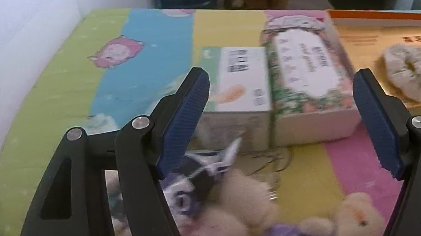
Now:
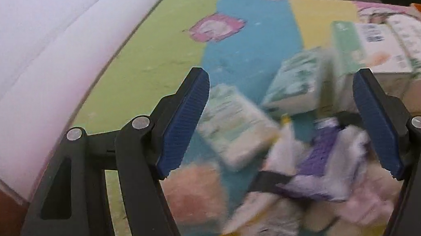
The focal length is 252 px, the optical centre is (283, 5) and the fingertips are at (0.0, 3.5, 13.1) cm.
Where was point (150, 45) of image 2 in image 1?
[60, 73]
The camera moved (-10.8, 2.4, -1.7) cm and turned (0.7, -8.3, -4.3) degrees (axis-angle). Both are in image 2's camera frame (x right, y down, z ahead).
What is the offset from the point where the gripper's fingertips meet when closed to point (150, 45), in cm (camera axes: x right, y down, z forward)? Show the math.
In image 1: (60, 73)
Lens distortion: too large to triangulate
Estimated depth ≈ 30.2 cm
Right of the camera ≈ -18.0 cm
Down from the camera ≈ 5.4 cm
From the fingertips = (right, down, depth) - fingertips = (-18.0, 5.4, 30.2) - (0.0, 3.5, 13.1) = (-18.0, 1.9, 17.1) cm
If I closed now, would that point be between the fingertips? no
